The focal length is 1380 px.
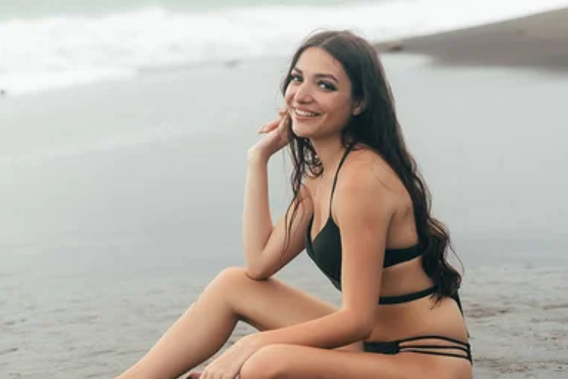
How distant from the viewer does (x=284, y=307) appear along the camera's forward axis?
479 cm

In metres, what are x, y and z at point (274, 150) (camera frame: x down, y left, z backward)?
(-0.14, 0.03, -4.96)

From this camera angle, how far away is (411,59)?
19.2 meters

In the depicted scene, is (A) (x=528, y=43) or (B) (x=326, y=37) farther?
(A) (x=528, y=43)

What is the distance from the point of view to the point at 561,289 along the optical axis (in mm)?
6620

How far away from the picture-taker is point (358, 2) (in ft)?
130

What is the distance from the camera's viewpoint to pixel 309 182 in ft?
15.7

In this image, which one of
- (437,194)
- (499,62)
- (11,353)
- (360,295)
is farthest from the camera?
(499,62)

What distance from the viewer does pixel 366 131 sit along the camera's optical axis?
4.66 meters

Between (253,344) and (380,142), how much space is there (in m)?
0.80

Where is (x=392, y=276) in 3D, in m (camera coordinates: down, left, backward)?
(0.29, -0.36, -4.56)

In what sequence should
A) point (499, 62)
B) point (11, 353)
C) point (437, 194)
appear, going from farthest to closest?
point (499, 62) > point (437, 194) > point (11, 353)

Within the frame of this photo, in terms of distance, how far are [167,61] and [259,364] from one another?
19383 millimetres

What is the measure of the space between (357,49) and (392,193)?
1.65ft

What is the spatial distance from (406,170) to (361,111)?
0.25 m

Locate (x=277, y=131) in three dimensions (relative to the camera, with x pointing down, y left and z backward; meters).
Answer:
(-0.21, 0.02, -4.95)

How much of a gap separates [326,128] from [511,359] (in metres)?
1.42

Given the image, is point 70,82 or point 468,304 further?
point 70,82

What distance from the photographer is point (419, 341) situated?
4.55 metres

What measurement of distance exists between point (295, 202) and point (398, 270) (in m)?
0.49

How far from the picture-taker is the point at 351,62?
460 centimetres

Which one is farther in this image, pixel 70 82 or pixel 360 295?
pixel 70 82

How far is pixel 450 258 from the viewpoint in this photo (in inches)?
295
